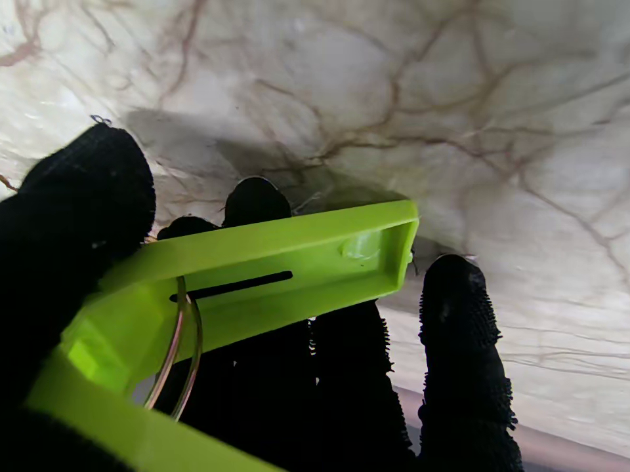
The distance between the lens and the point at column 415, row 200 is 8.3 centimeters.
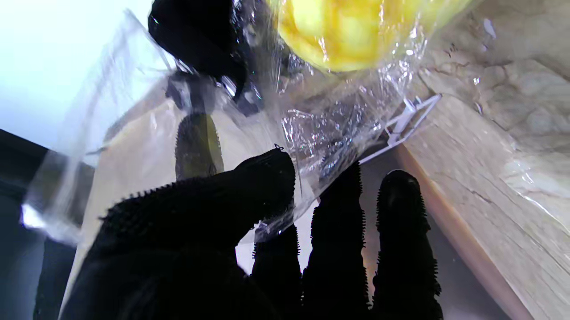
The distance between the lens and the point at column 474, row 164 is 26.4 centimeters.
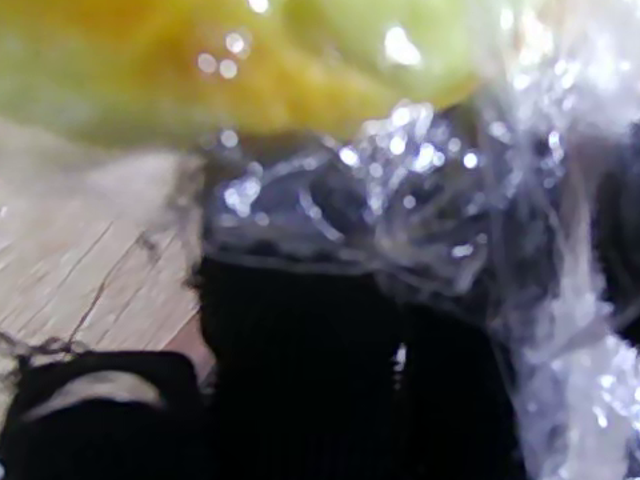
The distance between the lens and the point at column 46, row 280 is 27.5 centimeters.
